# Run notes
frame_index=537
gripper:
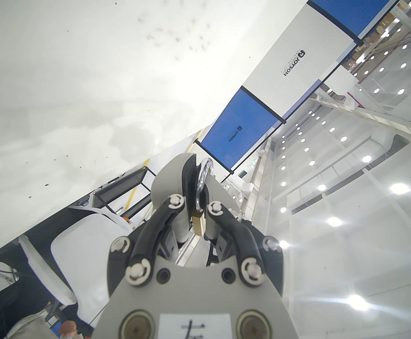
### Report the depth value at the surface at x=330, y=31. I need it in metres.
1.9 m

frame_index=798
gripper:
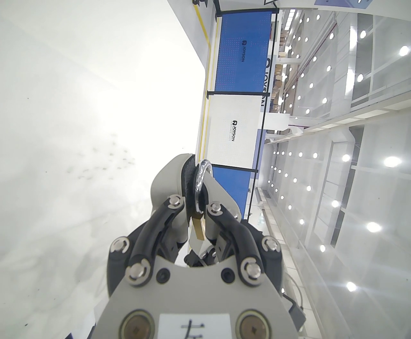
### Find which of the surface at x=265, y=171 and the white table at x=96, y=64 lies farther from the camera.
The surface at x=265, y=171

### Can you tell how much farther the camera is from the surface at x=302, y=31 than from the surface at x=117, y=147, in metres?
5.1 m

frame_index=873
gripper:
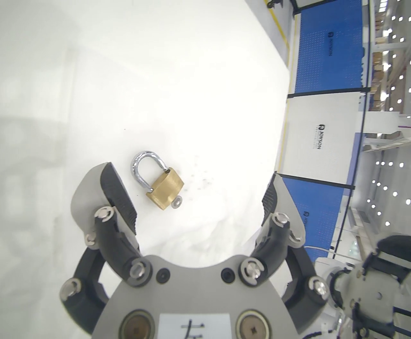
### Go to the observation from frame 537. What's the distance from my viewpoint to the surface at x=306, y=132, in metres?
11.3 m

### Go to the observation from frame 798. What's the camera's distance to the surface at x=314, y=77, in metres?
5.1 m

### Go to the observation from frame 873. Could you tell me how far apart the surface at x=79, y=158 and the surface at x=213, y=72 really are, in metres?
0.2 m

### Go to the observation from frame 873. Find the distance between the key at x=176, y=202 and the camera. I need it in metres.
0.2 m

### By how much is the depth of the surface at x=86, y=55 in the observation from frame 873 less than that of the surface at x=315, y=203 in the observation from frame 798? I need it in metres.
5.0 m

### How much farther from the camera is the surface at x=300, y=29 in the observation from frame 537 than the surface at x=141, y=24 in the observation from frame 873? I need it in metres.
2.0 m

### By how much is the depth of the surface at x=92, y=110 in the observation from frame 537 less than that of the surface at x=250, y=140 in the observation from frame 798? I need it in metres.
2.9 m

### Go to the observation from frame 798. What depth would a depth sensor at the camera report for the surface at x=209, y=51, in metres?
2.9 m

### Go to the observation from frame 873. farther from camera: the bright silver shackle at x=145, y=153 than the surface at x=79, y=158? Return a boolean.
True

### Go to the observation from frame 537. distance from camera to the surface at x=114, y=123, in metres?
0.2 m

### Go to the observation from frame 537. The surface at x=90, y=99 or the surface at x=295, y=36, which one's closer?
The surface at x=90, y=99

